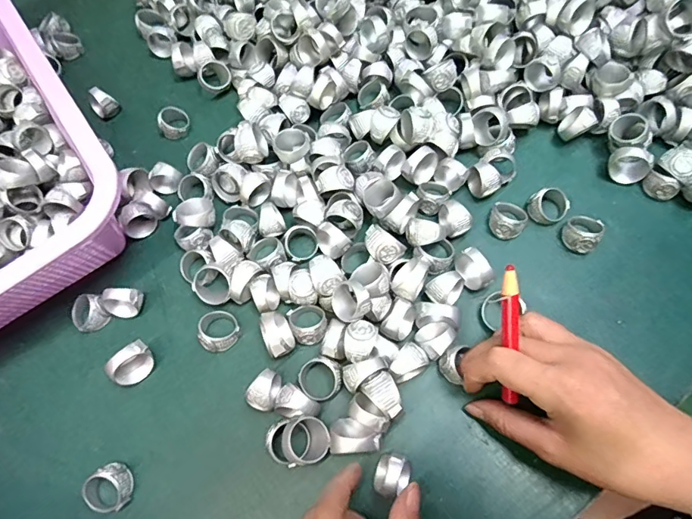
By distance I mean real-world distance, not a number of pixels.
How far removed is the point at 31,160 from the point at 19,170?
11 mm

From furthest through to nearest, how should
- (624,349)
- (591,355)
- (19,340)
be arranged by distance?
(19,340) > (624,349) > (591,355)

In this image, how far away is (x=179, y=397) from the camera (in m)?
0.295

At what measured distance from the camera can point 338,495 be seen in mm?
216

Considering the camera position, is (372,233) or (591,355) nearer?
(591,355)

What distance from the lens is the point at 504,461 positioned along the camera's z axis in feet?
0.876

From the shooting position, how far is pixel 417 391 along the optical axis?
285 millimetres

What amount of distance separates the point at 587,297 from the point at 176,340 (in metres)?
0.275

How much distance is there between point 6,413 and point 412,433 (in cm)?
26.1

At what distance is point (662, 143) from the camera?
33.9 centimetres

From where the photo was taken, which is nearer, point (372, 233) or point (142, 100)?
point (372, 233)

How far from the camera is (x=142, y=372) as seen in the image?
0.295 m

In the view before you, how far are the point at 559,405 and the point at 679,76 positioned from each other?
277mm

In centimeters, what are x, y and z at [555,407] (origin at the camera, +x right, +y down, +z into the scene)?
(10.1, 7.1, 22.1)

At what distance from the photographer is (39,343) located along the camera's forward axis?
316mm

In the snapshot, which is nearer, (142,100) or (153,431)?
(153,431)

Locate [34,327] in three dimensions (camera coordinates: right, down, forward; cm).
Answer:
(-21.7, 4.7, 32.1)

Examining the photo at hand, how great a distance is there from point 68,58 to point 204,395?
1.104 ft

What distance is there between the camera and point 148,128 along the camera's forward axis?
0.384 metres

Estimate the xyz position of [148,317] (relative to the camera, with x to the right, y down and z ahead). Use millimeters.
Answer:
(-137, 40, 318)

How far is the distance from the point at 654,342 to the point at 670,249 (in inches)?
2.66

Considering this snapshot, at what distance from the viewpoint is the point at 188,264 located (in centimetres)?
32.6

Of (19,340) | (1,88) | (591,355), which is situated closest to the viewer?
(591,355)
